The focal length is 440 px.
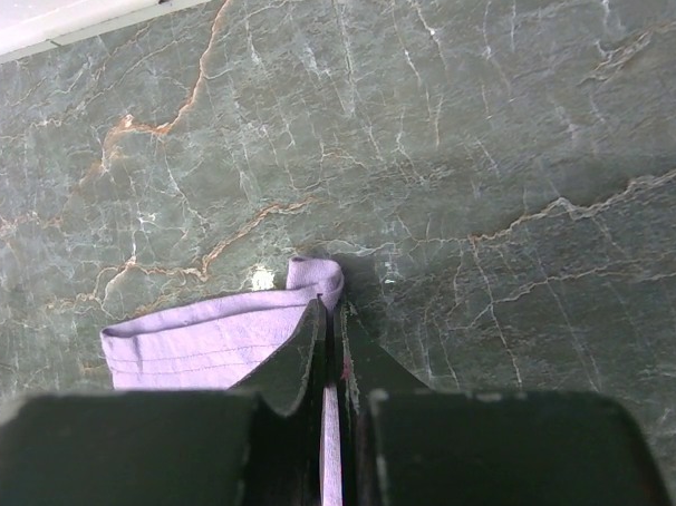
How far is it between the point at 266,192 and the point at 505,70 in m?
0.092

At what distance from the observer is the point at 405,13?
134 millimetres

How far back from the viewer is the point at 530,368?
0.413 feet

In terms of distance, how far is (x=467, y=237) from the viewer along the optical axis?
0.430ft

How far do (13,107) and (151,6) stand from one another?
0.127 m

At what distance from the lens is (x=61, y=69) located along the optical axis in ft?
0.742

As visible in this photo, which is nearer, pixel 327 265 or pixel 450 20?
pixel 450 20

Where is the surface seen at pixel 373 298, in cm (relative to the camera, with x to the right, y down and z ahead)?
(1.2, 1.5, 14.9)

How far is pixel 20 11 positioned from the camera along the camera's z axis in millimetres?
223

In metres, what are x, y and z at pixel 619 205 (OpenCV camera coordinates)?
(0.073, -0.012, 0.111)

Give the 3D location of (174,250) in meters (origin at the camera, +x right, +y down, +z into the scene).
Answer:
(-0.073, -0.001, 0.196)

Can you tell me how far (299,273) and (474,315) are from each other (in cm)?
6.3

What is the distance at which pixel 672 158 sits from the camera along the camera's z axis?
10.5 centimetres

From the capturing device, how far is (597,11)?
110 millimetres

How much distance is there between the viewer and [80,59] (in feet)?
0.713

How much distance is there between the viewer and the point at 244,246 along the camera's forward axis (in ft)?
0.573

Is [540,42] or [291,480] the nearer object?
[291,480]

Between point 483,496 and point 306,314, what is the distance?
10.1cm

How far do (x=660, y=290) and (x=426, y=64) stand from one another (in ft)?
0.293

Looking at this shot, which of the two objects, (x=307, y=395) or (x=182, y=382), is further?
(x=182, y=382)

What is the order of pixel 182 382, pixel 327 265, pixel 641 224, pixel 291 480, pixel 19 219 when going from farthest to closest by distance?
pixel 19 219 → pixel 182 382 → pixel 327 265 → pixel 641 224 → pixel 291 480

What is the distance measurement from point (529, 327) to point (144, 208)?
0.171 m

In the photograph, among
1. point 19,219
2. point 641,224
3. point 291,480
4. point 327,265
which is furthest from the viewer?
point 19,219
